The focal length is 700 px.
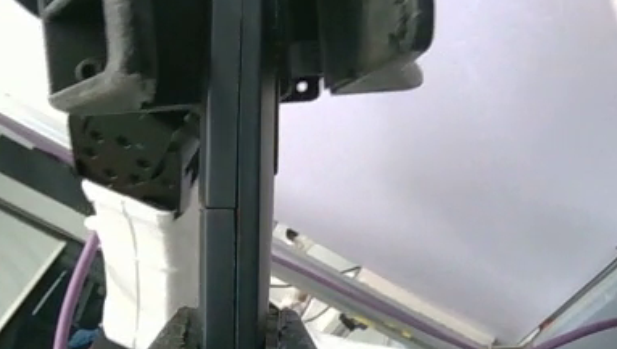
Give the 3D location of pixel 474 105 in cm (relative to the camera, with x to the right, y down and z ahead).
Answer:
(15.4, -6.3, 67.0)

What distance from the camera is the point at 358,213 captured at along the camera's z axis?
77.3 centimetres

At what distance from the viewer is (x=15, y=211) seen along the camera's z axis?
3184mm

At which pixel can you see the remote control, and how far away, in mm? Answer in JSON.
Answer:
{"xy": [236, 168], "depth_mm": 117}

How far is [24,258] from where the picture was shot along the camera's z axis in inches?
120.53

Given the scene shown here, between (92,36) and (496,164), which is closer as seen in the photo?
(92,36)

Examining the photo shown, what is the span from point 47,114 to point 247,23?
2.332 ft

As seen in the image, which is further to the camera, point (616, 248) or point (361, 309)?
point (361, 309)

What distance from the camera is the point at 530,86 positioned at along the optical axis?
64.7cm

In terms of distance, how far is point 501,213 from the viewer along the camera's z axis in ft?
2.40

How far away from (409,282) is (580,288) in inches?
7.26

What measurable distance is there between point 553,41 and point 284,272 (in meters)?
0.36

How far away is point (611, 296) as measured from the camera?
0.70 meters

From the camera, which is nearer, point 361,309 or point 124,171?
point 124,171

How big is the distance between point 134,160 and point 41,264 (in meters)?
3.01

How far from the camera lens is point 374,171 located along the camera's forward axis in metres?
0.74

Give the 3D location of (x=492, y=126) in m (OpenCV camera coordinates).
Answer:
(0.173, -0.044, 0.679)

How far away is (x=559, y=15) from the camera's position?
1.992ft
